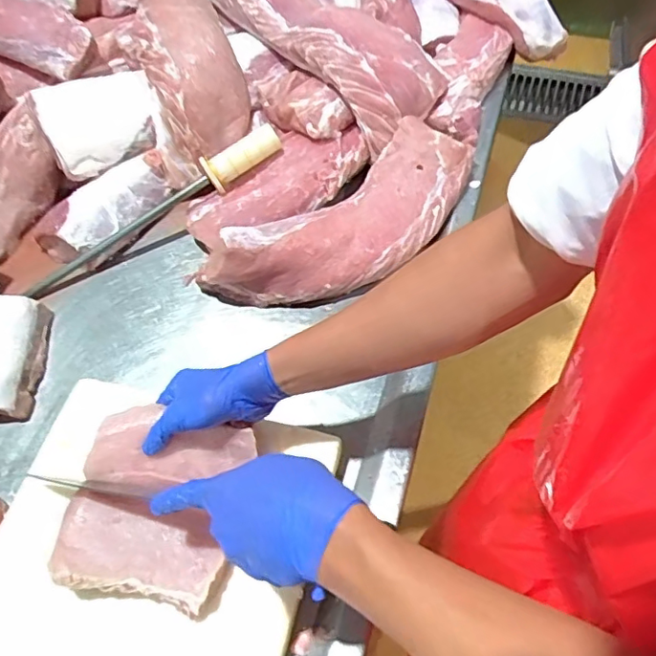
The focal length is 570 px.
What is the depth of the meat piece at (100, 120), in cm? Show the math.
Endpoints: (45, 136), (155, 106)
Physical size ≈ 15.6 cm
Size in the image = sqrt((155 - 45)^2 + (136 - 106)^2) = 114 px
Depth = focal length * physical size / size in the image = 570 * 15.6 / 114 = 78.0 cm
